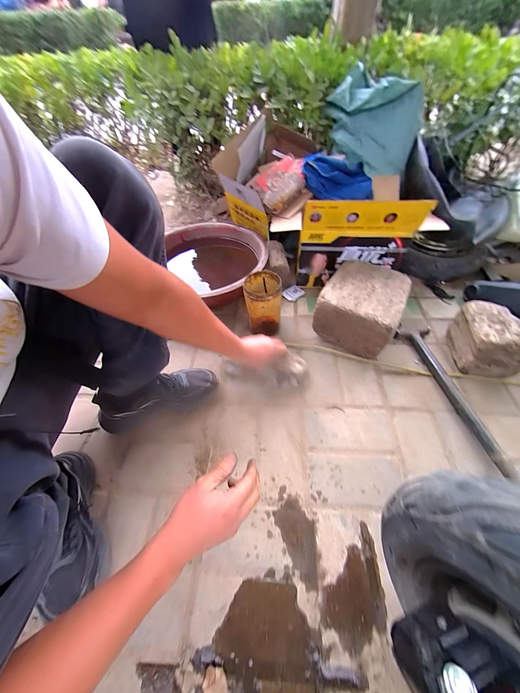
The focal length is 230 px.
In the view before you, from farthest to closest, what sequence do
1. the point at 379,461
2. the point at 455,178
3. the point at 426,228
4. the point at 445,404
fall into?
the point at 455,178 > the point at 426,228 > the point at 445,404 > the point at 379,461

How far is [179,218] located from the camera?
1182 millimetres

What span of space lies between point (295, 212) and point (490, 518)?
800mm

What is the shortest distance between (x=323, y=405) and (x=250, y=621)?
1.274ft

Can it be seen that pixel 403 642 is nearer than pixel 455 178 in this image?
Yes

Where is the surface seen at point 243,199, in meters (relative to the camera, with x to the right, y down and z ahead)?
(-0.056, -0.494, 0.767)

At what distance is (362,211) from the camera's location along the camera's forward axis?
1.950 feet

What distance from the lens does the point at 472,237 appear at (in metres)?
0.693

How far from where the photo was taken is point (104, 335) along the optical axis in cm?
38.1

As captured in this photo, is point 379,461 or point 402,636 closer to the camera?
point 402,636

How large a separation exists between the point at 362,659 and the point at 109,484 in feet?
1.691

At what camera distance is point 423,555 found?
0.248m

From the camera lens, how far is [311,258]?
726 mm

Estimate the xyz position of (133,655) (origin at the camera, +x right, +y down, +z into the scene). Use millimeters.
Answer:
(-191, 468, 346)

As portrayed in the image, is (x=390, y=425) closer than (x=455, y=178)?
Yes

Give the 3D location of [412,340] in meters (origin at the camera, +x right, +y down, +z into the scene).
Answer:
(0.430, -0.018, 0.646)

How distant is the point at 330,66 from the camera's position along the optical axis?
0.762m

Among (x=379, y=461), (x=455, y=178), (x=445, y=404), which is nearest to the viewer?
(x=379, y=461)

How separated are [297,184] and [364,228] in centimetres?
25.9

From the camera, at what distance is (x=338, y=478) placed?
0.465m

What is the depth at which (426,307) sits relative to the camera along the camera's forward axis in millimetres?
738

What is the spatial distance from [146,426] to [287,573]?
0.405 meters

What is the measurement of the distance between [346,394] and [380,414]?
0.281ft
